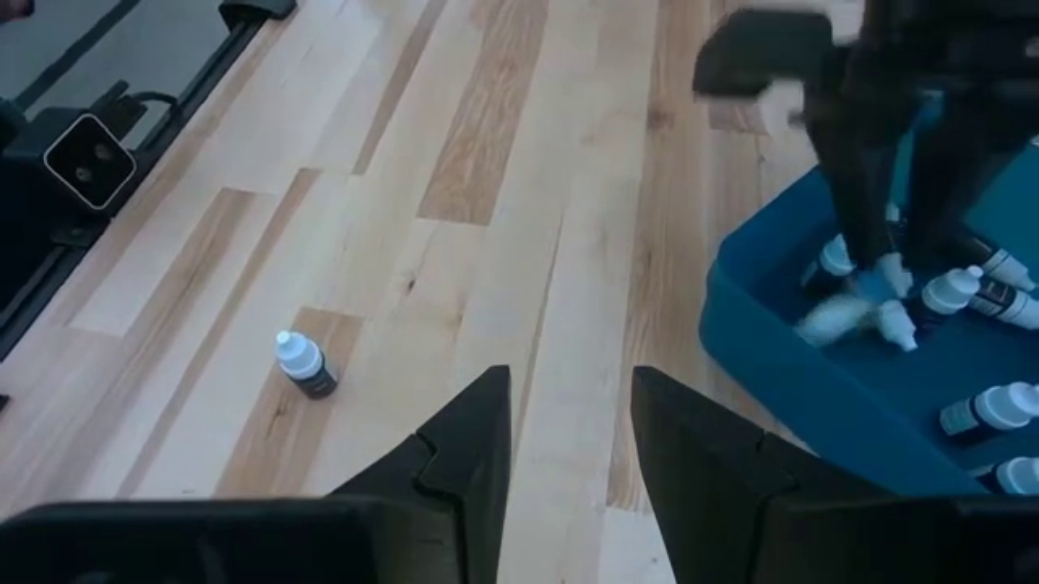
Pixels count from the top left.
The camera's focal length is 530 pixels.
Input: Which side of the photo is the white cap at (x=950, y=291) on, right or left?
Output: right
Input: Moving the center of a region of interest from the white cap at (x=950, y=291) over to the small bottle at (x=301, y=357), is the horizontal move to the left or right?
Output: left
